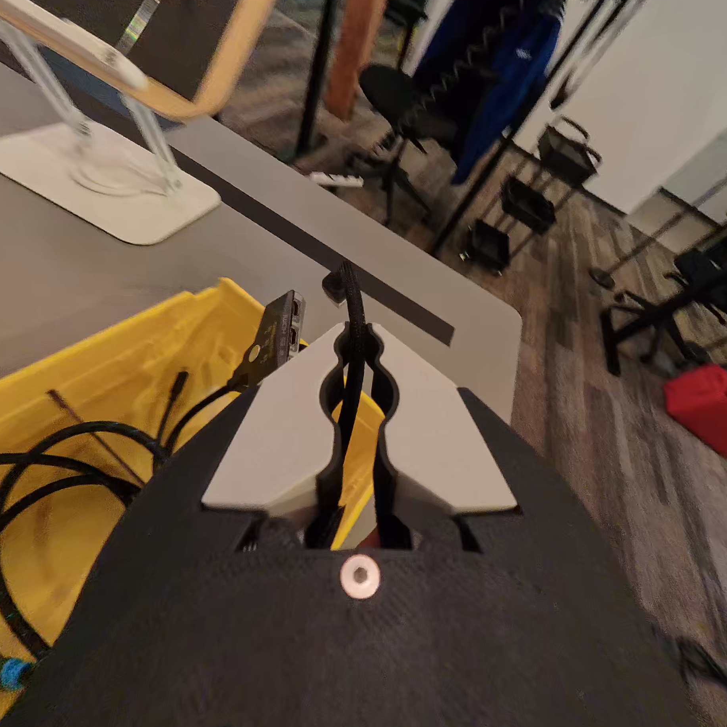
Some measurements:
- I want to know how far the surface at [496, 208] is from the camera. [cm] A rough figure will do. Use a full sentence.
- The camera is separated from the surface at [496, 208] by 270 cm.
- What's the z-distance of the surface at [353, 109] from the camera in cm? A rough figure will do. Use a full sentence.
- The range from the camera to the surface at [353, 109] is 246 cm.
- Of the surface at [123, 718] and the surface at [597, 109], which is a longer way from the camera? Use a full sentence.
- As for the surface at [123, 718] and the surface at [597, 109], the farther away is the surface at [597, 109].
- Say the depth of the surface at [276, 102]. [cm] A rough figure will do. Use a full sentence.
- The camera sees the surface at [276, 102] at a depth of 220 cm.
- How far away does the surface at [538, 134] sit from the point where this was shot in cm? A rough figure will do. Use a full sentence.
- Along the camera's viewing axis, the surface at [538, 134] is 355 cm out.
